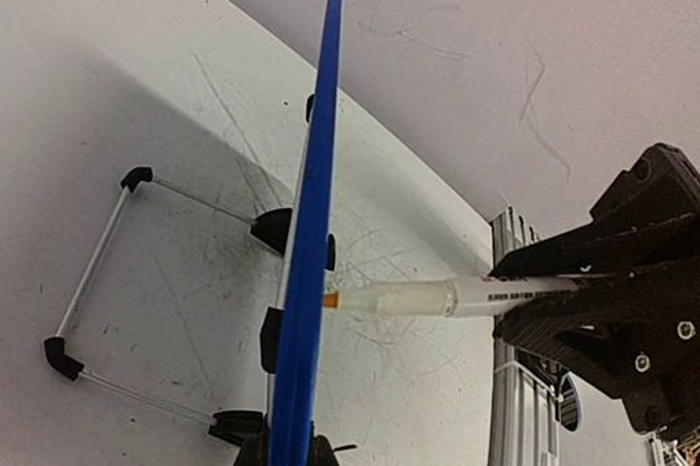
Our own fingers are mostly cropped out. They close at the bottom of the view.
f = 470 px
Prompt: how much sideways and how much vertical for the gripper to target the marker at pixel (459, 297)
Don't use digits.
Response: right: four centimetres / up: two centimetres

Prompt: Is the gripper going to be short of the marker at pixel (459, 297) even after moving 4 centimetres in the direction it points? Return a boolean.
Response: false

